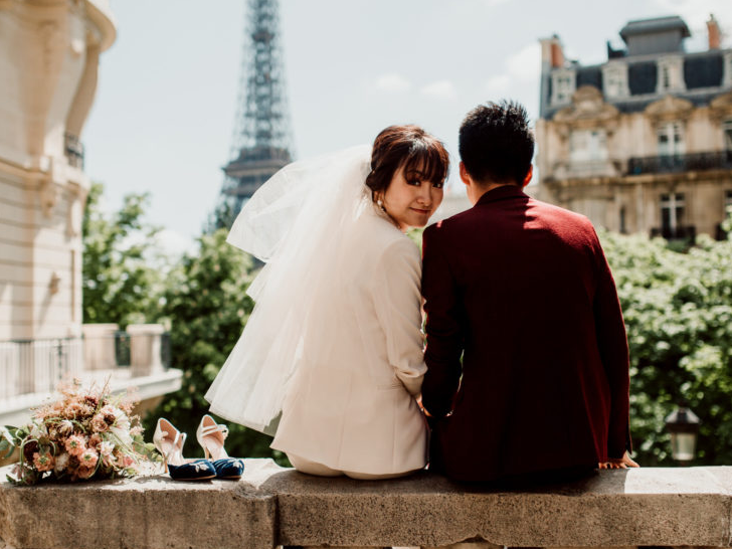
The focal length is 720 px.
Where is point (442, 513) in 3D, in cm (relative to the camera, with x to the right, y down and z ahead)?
(27, 83, 250)

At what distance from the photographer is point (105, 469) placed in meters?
2.74

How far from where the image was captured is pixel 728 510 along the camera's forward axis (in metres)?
2.39

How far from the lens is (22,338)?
15488mm

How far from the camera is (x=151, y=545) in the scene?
2556mm

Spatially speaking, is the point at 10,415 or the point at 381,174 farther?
the point at 10,415

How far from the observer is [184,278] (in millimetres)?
24730

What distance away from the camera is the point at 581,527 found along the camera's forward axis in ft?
7.99

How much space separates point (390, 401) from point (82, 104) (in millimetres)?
17714

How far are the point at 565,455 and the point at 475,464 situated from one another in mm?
317

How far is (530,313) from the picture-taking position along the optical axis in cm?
259

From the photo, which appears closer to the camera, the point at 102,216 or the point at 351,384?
the point at 351,384

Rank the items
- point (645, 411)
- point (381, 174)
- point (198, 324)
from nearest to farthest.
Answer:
point (381, 174)
point (645, 411)
point (198, 324)

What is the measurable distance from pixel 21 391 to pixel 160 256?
1948 cm

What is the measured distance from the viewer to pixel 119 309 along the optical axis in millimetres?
31888

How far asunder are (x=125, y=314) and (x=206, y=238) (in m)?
9.30

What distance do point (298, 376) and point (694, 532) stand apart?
1.54 metres

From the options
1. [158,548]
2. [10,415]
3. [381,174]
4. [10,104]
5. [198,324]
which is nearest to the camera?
[158,548]

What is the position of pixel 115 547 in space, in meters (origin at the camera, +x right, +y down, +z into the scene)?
(-0.91, 0.99, 2.57)

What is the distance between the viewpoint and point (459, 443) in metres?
2.58

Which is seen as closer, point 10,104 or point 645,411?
point 10,104

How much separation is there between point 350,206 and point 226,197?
189ft

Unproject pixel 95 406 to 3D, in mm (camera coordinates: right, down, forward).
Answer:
(-1088, 531, 2866)
